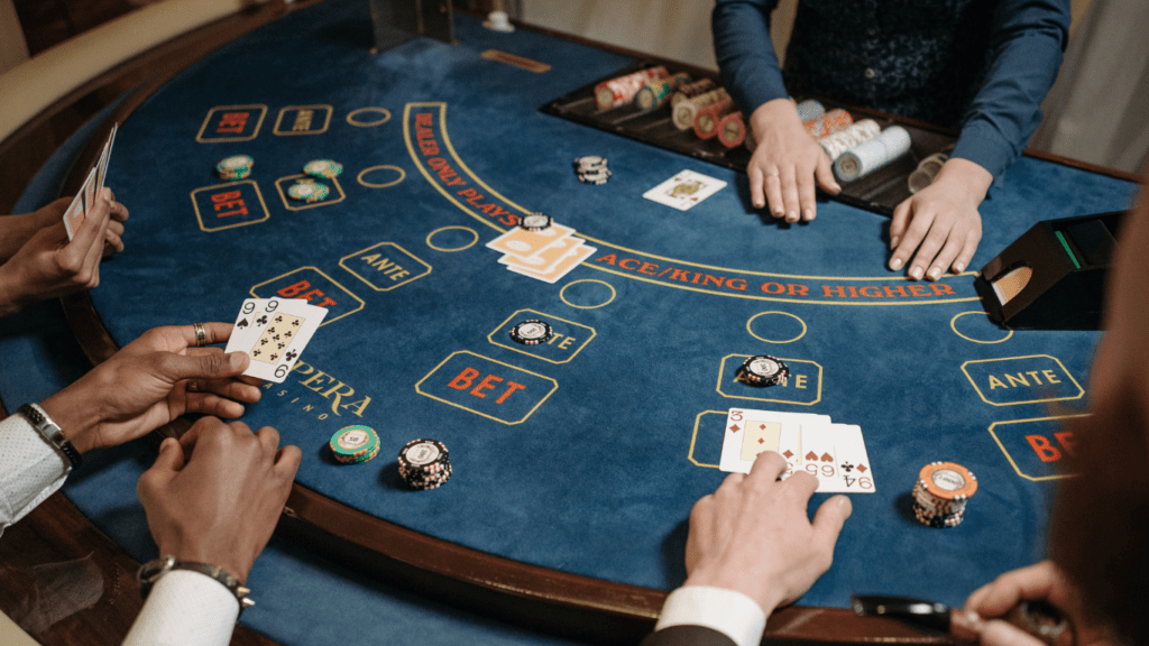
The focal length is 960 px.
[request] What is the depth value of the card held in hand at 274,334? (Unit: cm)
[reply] 80.2 centimetres.
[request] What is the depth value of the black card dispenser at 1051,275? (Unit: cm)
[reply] 80.0 centimetres.
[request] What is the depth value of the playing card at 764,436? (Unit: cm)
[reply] 71.1 centimetres.
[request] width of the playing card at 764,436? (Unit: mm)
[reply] 52 millimetres.
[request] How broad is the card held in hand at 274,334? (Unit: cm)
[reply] 6.7 centimetres.
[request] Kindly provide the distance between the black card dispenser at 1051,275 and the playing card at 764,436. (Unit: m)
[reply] 0.298 metres.
